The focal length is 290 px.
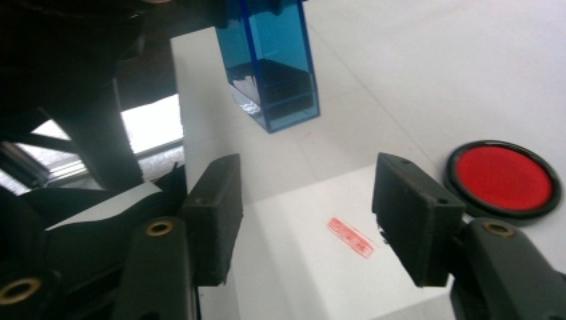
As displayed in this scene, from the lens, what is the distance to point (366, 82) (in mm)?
312

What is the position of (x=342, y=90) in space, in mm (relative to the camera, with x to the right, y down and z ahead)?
(64, -74, 309)

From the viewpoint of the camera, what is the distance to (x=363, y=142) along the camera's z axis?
0.258 metres

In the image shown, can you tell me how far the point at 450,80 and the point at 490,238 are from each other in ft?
0.915

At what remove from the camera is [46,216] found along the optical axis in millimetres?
270

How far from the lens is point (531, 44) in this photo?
30.7cm

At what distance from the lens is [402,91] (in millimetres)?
293

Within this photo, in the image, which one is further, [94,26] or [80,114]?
[80,114]

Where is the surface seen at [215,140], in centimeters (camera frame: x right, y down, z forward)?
(-6.7, -1.9, 29.0)

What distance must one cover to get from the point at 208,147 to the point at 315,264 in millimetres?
155

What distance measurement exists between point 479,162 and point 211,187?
212 millimetres

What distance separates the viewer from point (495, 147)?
218mm

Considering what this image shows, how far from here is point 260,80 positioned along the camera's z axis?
4.30 inches

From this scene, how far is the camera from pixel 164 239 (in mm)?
63

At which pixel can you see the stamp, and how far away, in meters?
(270, 63), 0.110 meters

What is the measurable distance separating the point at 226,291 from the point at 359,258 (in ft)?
0.303

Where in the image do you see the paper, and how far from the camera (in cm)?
[314, 266], 19.5 cm

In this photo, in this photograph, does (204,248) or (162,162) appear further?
(162,162)

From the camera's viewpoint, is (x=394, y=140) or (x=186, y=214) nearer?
(x=186, y=214)
